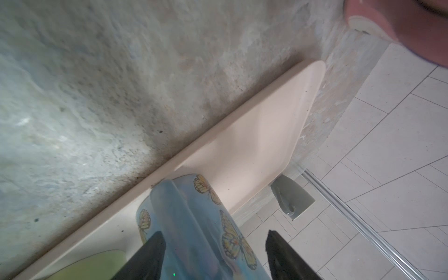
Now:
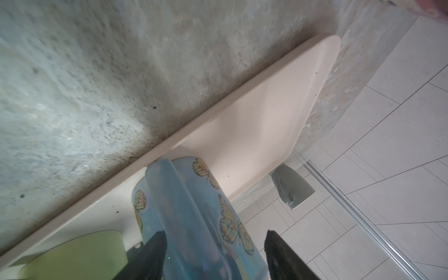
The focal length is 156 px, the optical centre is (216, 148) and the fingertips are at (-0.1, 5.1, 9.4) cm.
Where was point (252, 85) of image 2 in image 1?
[248, 107]
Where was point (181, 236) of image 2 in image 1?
[185, 253]
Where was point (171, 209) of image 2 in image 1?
[174, 227]
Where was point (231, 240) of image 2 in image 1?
[233, 255]
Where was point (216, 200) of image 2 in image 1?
[218, 216]
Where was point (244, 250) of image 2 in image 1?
[247, 264]
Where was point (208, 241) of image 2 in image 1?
[211, 258]
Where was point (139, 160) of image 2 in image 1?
[145, 180]
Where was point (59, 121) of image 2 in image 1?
[77, 149]
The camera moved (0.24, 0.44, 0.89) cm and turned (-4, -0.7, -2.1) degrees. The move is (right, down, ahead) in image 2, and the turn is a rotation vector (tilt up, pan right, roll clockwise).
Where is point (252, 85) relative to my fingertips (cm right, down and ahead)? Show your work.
Same point in image 1: (248, 107)
Lens distortion: small, but non-square pixels can throw off triangulation
Depth ~ 11.6 cm
Right of the camera ~ 2.7 cm
Down from the camera ~ -4.4 cm
From the fingertips = (right, down, depth) - fingertips = (2.7, -4.4, 11.6) - (-0.1, 5.1, 9.4) = (2.8, -9.5, 2.2) cm
If I closed now, would that point be between the fingertips? no
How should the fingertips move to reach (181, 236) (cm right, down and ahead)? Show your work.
Same point in image 1: (185, 253)
Lens distortion: small
Without the rotation = (185, 253) rotated by (4, 0.7, 2.1) degrees = (185, 237)
Disparity in x = 185 - 181 = 4 px, too small to triangulate
Depth ~ 9.2 cm
Right of the camera ~ -2.0 cm
Down from the camera ~ 4.8 cm
From the fingertips = (right, down, depth) - fingertips = (-2.0, 4.8, 9.2) - (-0.1, 5.1, 9.4) = (-1.9, -0.3, -0.2) cm
If I closed now, would that point be between the fingertips? yes
